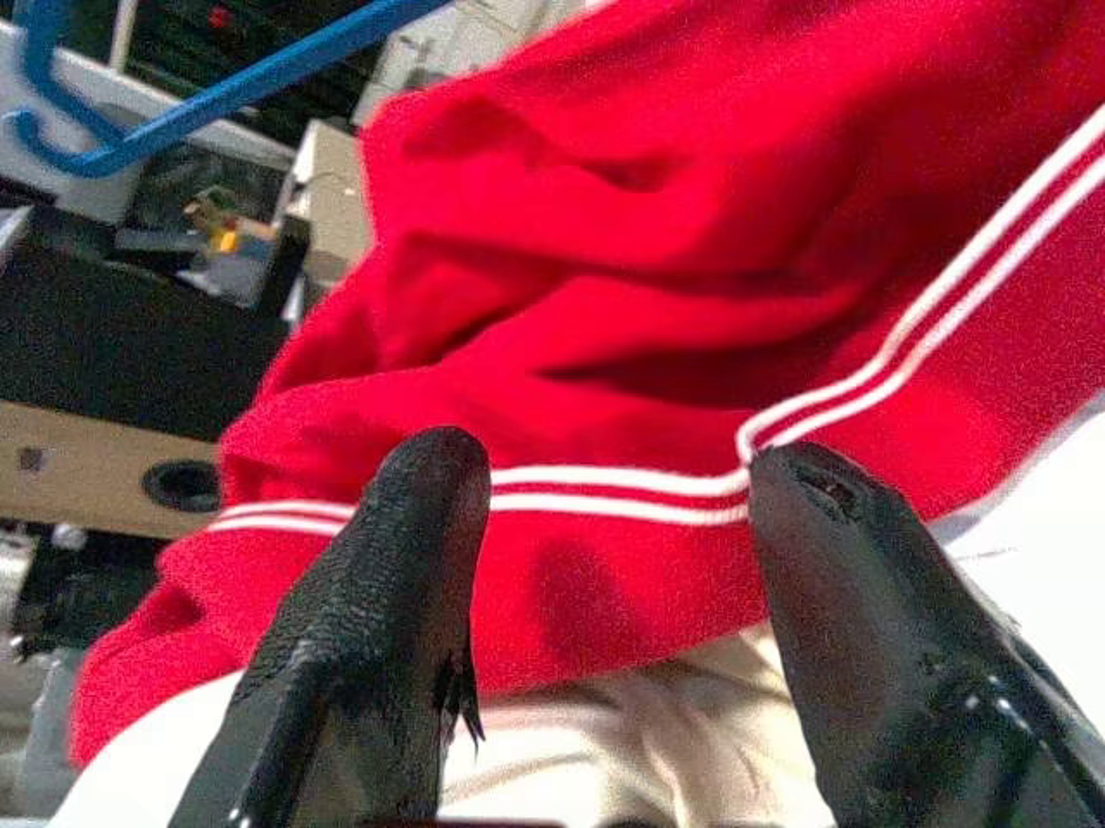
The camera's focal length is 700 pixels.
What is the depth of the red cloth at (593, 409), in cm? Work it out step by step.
Real size ≈ 13.7 cm
Edges: (532, 47), (637, 663)
Size in pixels = √((637 - 532)² + (663 - 47)²) = 625 px
Depth = focal length × real size / size in pixels = 700 × 13.7 / 625 = 15.3 cm
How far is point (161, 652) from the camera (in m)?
0.207
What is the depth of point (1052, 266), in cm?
12.0
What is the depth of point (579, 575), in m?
0.145
